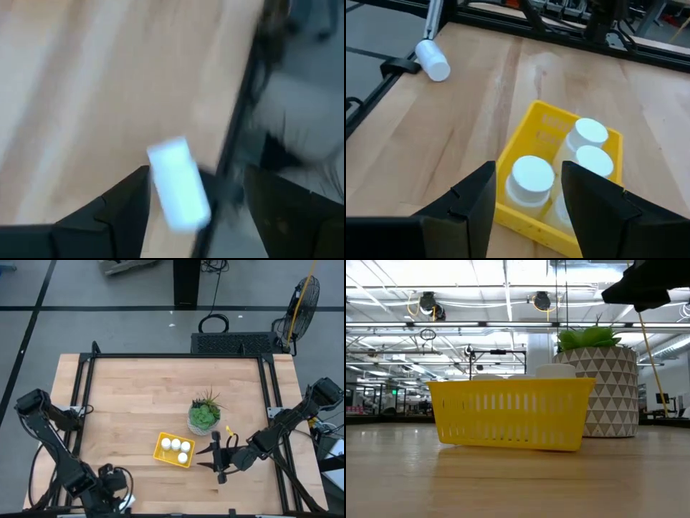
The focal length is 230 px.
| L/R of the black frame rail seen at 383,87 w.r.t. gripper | left |
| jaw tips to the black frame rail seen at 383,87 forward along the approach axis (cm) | 25.3 |
